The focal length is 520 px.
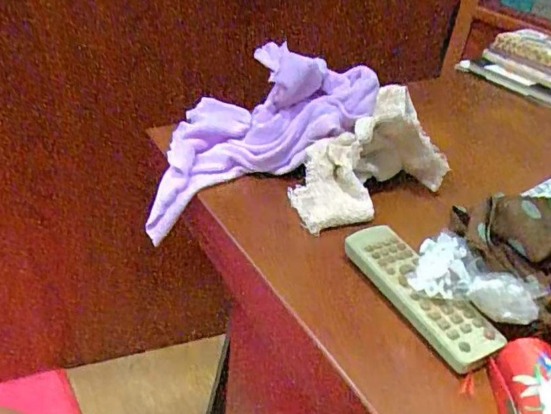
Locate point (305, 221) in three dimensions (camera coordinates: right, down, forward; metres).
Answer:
(0.023, 0.011, 0.410)

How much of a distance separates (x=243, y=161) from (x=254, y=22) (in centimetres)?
11.7

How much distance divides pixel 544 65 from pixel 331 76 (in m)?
0.376

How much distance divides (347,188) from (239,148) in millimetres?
103

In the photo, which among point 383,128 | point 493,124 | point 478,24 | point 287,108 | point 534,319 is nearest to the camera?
point 534,319

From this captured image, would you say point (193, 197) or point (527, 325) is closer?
point (527, 325)

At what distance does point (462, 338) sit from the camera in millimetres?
316

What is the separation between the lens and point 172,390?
1.179 metres

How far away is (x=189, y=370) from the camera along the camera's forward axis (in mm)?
1206

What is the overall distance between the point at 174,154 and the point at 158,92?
0.104 m

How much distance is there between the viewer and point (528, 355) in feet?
0.951

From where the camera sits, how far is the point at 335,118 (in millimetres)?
439

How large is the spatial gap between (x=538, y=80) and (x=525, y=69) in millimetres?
23

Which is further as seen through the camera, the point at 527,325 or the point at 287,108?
the point at 287,108

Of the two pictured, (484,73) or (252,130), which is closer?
(252,130)

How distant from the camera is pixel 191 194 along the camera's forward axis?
1.475 ft

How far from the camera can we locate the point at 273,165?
1.535 feet

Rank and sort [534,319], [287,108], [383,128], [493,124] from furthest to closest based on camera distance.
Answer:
[493,124]
[287,108]
[383,128]
[534,319]

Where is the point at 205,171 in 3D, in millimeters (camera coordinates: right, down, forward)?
(-62, -31, 459)

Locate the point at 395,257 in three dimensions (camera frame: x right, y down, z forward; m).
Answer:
(0.084, 0.035, 0.367)

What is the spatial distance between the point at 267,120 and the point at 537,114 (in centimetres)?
40.8

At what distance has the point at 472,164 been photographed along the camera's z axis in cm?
66.6

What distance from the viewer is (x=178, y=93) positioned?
1.731ft
